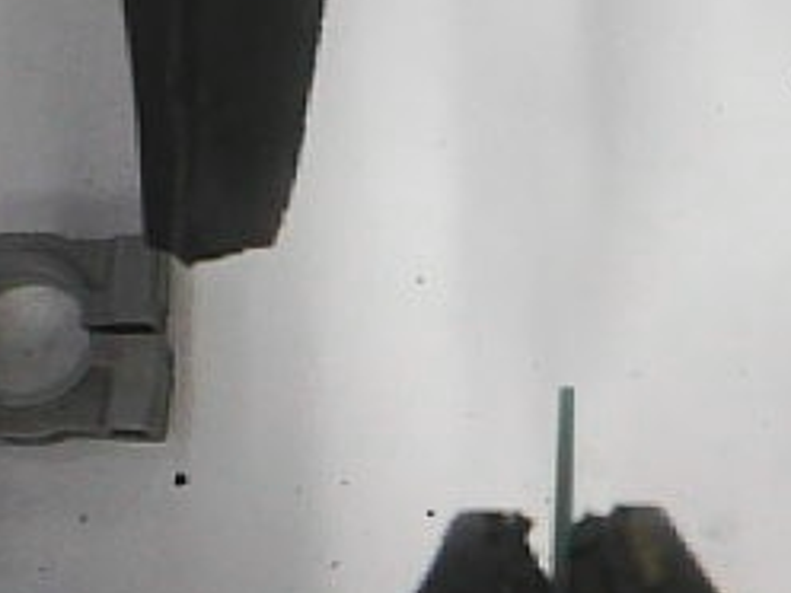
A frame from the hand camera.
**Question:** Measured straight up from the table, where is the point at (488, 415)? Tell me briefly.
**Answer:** Its height is 0.000 metres.

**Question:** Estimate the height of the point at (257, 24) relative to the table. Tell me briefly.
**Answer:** Its height is 0.157 metres.

